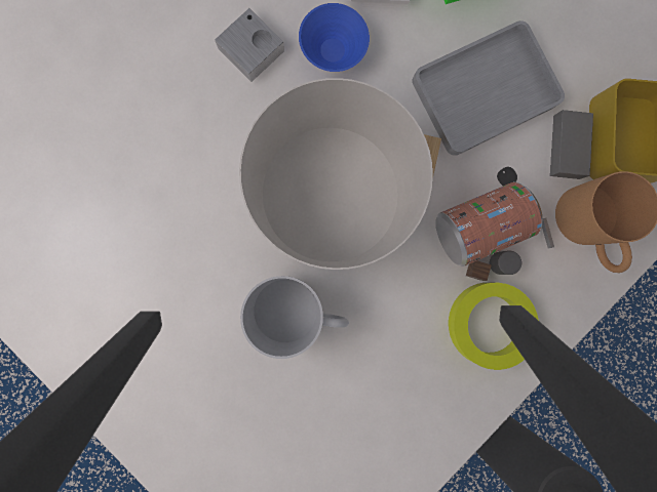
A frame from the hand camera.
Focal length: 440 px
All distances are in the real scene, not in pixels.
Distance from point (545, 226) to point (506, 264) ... 9 centimeters
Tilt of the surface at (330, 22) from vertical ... 39 deg
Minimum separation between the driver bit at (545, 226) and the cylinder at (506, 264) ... 5 centimeters
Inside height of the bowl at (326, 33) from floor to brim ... 3 centimeters
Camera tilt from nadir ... 4 deg
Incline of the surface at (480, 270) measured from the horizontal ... 0 deg
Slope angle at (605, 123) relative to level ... 90 deg
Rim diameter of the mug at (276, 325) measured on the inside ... 9 centimeters
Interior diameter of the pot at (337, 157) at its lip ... 20 centimeters
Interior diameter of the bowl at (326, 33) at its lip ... 9 centimeters
